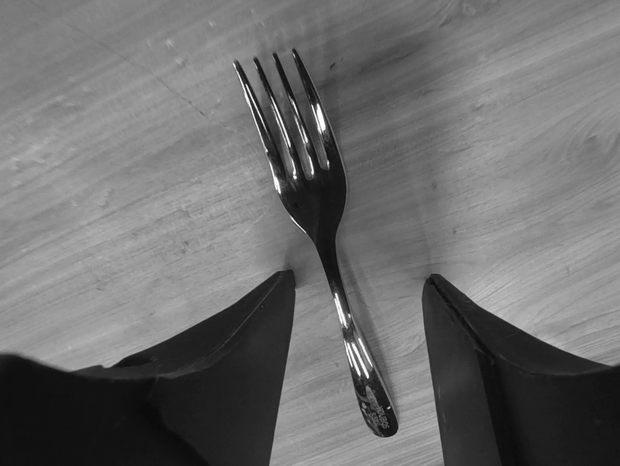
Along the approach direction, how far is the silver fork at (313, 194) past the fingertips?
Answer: 13mm.
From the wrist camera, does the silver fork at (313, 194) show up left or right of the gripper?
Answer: Left.
